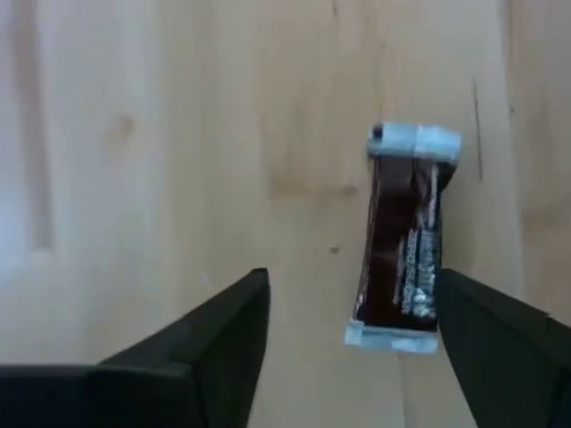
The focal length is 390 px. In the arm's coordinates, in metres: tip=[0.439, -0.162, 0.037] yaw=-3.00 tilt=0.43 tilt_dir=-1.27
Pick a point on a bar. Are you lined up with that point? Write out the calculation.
Bar: at (403, 238)
Where the gripper would land: (353, 275)
Gap right in the image: about 0.016 m
Gap up in the image: about 0.014 m
Image right, in the arm's axes = (cos(yaw), sin(yaw)) = (cos(-3.00), sin(-3.00)) = (-0.990, -0.141)
Image up, in the arm's axes = (-sin(yaw), cos(yaw)) = (0.141, -0.990)
Move = gap right * image right + gap up * image up = 0.016 * (-0.990, -0.141) + 0.014 * (0.141, -0.990) = (-0.014, -0.016) m
Goal = tip + move = (0.439, -0.162) + (-0.014, -0.016) = (0.425, -0.178) m
Length of the move = sqrt((-0.014)^2 + (-0.016)^2) = 0.021 m
Lined up (within 0.02 m)? 0.021 >= 0.02, so no
